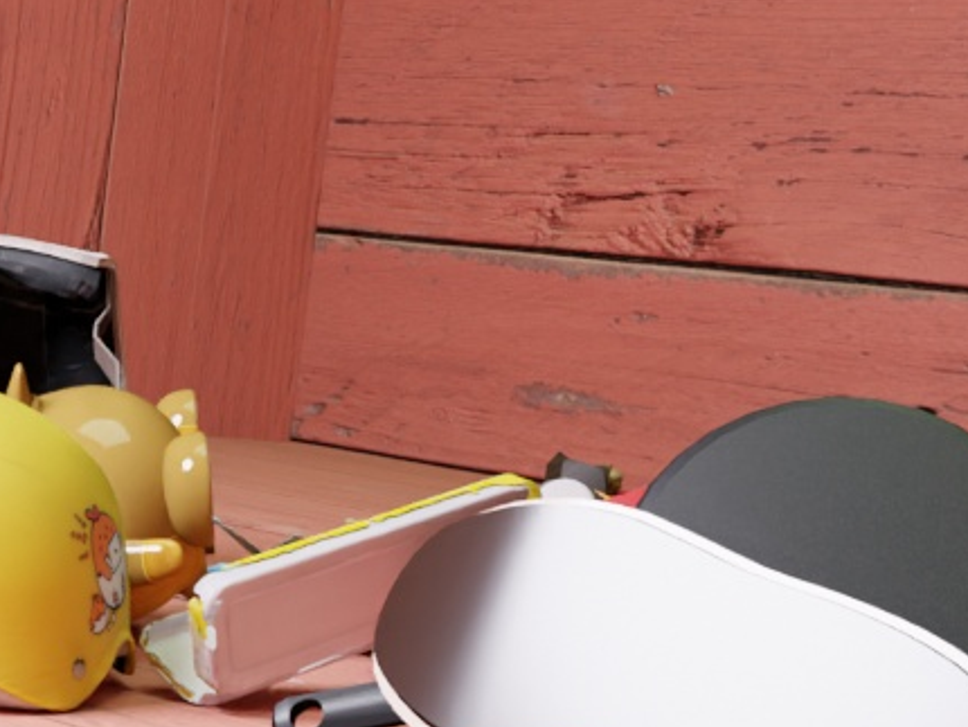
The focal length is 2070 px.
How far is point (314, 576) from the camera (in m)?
0.99
